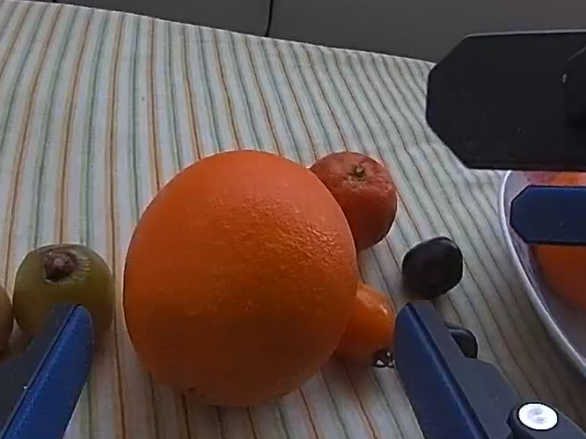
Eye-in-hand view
Query: Which is horizontally closer to the right edge of the image, the large orange located at 242,257 or the green fruit located at 61,273?
Result: The large orange
Query: If the large orange located at 242,257 is towed to the left on screen, is it being pulled toward the green fruit located at 61,273?
Result: Yes
